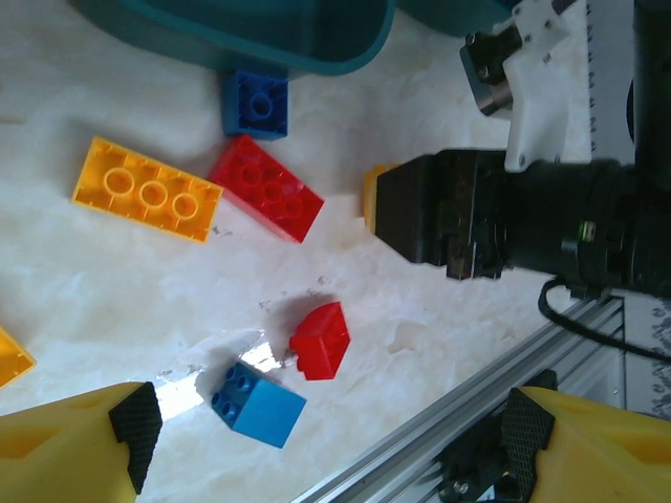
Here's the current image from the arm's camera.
Query: The red lego @ <257, 183> stays where it is. Does the orange-yellow brick @ <124, 183> need to be moved left or right to reach it?
Result: right
Query: The orange-yellow brick @ <124, 183> is the destination. Which way should the blue brick @ <257, 408> be pushed: left or right?
Result: left
Query: Toward the blue brick @ <257, 408>, does the orange-yellow brick @ <124, 183> need to move up or down in the image?
Result: down
Query: Check this for me: is the blue brick @ <257, 408> narrower than 70 millimeters? (yes/no)
Result: yes
Query: Given a 10 millimeters finger opening, is the orange-yellow brick @ <124, 183> narrow enough? (yes/no)
Result: no
Query: Does the red lego @ <257, 183> span less than 64 millimeters in width? (yes/no)
Result: yes
Query: For the blue brick @ <257, 408> to reach the red lego @ <257, 183>, which vertical direction in the image does it need to move?
Result: up
